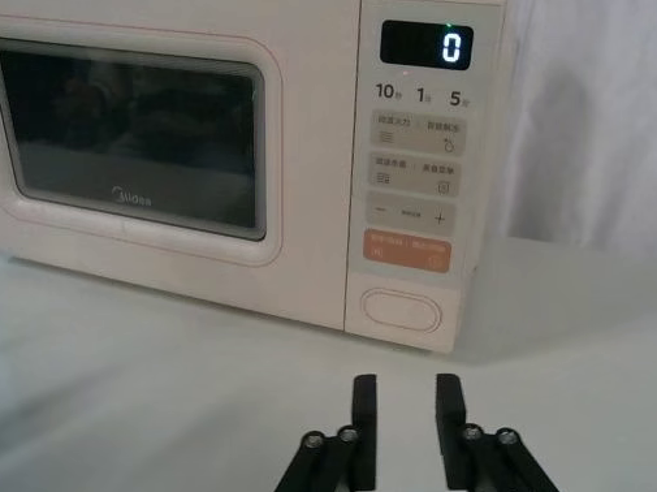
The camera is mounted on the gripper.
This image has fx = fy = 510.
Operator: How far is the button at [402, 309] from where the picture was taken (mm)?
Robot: ~357 mm
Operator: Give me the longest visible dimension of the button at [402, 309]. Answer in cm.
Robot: ~6 cm
